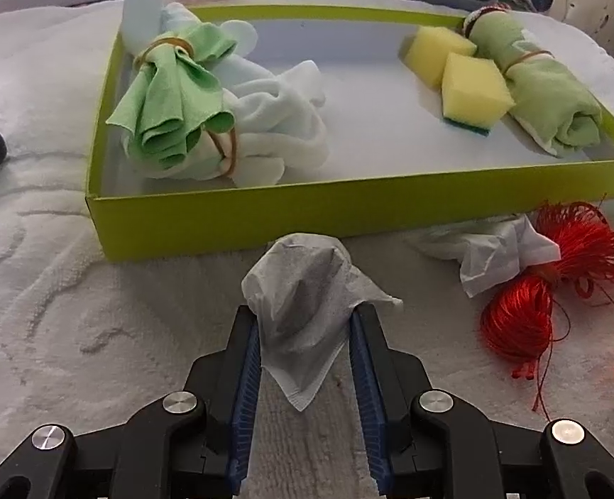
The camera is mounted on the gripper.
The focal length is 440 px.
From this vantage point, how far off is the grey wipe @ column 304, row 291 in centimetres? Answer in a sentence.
The grey wipe @ column 304, row 291 is at a depth of 11.9 cm.
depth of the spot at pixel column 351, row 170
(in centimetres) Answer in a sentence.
The distance from the camera to the spot at pixel column 351, row 170 comes out to 19.5 cm.
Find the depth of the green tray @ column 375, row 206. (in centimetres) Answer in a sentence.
In camera coordinates, the green tray @ column 375, row 206 has a depth of 15.8 cm.
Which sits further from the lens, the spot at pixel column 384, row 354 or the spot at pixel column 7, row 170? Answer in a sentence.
Ranking the spot at pixel column 7, row 170 and the spot at pixel column 384, row 354 by depth, the farther comes out as the spot at pixel column 7, row 170.
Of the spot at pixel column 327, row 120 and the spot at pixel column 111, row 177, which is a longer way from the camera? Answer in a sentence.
In terms of distance to the camera, between the spot at pixel column 327, row 120 and the spot at pixel column 111, row 177 the larger belongs to the spot at pixel column 327, row 120.
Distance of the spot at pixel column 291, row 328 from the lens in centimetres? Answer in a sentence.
The range from the camera to the spot at pixel column 291, row 328 is 11.9 cm.
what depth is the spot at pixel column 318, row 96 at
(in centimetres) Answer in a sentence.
The depth at the spot at pixel column 318, row 96 is 20.4 cm.
